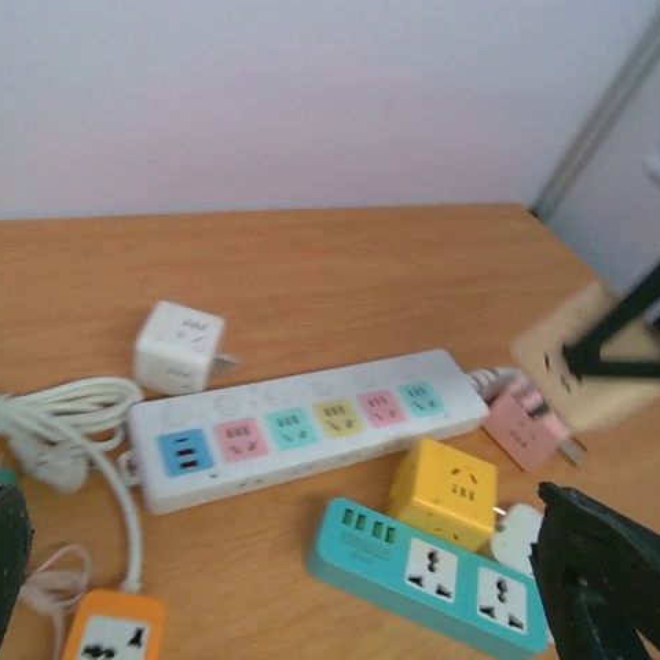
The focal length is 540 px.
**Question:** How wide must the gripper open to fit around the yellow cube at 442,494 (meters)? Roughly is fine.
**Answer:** Approximately 0.07 m.

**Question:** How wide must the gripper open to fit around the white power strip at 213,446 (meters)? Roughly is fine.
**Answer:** Approximately 0.08 m.

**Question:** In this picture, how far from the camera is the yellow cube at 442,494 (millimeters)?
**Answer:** Maybe 366 mm.

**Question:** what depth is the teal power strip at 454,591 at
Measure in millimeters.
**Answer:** About 350 mm.

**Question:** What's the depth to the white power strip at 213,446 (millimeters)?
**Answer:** Depth: 389 mm.

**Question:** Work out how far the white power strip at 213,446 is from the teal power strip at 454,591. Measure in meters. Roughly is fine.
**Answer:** It comes to 0.19 m.

